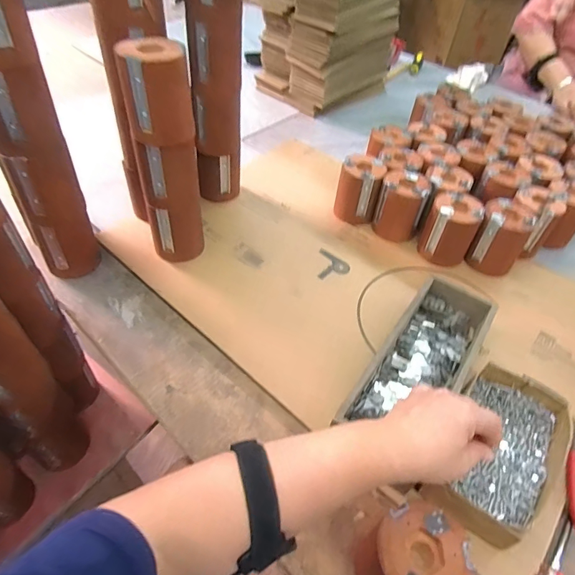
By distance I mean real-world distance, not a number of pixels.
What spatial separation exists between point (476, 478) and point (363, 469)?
0.204 meters

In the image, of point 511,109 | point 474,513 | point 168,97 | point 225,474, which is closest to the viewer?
point 225,474

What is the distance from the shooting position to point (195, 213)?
0.613m

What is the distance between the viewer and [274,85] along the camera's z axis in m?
1.075

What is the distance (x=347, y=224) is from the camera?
75.8cm

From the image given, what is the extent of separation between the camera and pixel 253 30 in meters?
1.271

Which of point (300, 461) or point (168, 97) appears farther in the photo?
point (168, 97)

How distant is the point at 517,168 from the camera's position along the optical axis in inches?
29.14

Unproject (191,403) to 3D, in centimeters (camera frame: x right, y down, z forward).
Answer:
(-12.0, 14.5, 51.1)

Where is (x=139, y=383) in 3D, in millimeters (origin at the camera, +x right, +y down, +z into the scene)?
(-188, 123, 522)

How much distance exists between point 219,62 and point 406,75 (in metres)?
0.871

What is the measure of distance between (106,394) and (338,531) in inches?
19.69

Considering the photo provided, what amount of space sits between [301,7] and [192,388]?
0.808 meters

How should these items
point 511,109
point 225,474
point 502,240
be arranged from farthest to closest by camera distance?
point 511,109 > point 502,240 > point 225,474

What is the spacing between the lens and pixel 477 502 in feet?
1.321

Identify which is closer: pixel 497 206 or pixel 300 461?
pixel 300 461

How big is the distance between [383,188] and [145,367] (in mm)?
469

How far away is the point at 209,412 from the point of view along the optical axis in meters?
0.506

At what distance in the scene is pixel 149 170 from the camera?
1.771 feet

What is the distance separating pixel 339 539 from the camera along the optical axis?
0.421 meters

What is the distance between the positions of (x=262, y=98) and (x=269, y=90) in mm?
31

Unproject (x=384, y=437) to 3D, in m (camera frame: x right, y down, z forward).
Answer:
(0.072, 0.112, 0.307)

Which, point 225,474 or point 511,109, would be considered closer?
point 225,474
